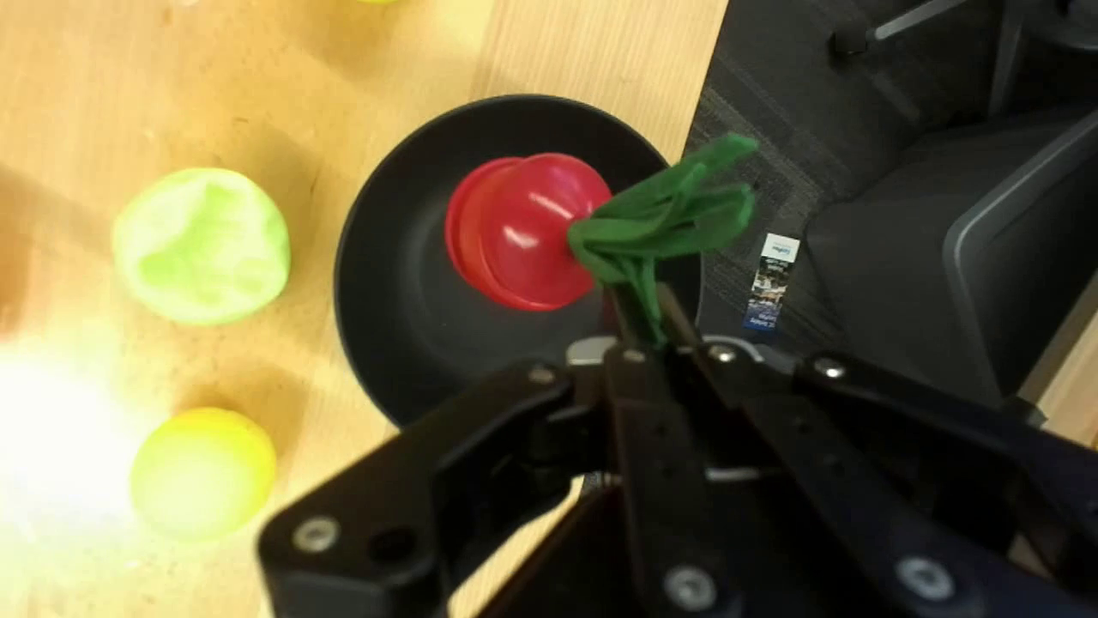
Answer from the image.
distance camera to the black bowl at pixel [429, 336]: 33.2 centimeters.
distance camera to the yellow ball at pixel [203, 462]: 27.6 centimeters.
the yellow ball at pixel [203, 462] grasp width: 5.8 centimeters.
